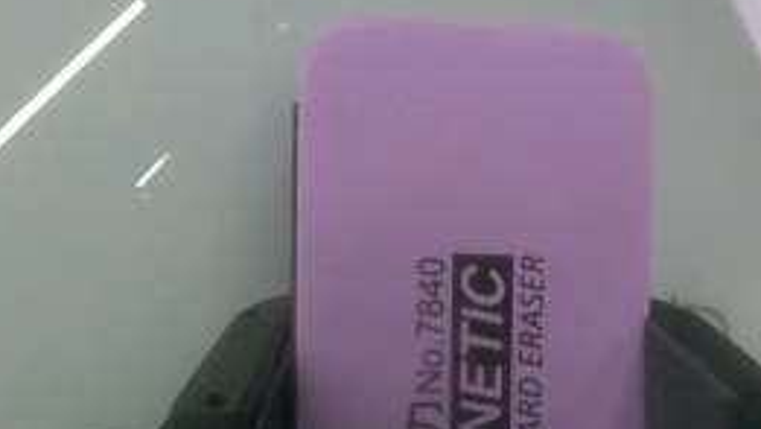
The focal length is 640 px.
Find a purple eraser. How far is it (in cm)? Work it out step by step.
Pixel: (473, 135)
Endpoints: (295, 337), (639, 337)
Size in the image = 639 - 295 = 344 px
Actual size ≈ 4.7 cm
Distance = focal length × actual size / size in the image = 640 × 4.7 / 344 = 8.7 cm
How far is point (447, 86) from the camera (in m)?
0.083
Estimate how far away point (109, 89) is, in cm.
11.3
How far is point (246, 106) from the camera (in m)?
0.123
